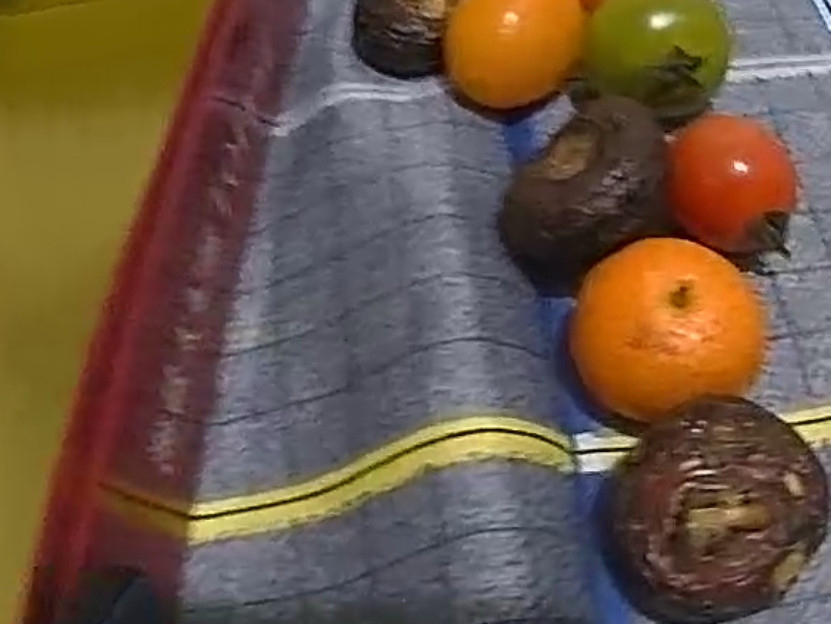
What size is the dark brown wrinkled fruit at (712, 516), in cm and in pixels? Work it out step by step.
Actual size ≈ 4.1 cm
Opposite edges: (643, 609), (783, 422)
Apparent size = √((783 − 643)² + (609 − 422)²) = 234 px
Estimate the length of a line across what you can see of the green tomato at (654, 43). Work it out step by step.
Actual size ≈ 3.6 cm
Opposite edges: (591, 19), (725, 71)
Apparent size = √((725 − 591)² + (71 − 19)²) = 144 px
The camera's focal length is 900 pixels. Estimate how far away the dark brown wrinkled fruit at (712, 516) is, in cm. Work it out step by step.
Depth = focal length × actual size ÷ apparent size = 900 × 4.1 ÷ 234 = 15.8 cm
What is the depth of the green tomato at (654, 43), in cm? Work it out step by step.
Depth = focal length × actual size ÷ apparent size = 900 × 3.6 ÷ 144 = 22.5 cm
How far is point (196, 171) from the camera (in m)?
0.178
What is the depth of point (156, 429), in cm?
16.0
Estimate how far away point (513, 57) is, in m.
0.216
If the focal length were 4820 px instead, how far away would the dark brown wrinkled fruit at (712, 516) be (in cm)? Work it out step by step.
Depth = focal length × actual size ÷ apparent size = 4820 × 4.1 ÷ 234 = 84.5 cm
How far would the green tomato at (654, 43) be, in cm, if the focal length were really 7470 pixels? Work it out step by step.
Depth = focal length × actual size ÷ apparent size = 7470 × 3.6 ÷ 144 = 186.8 cm
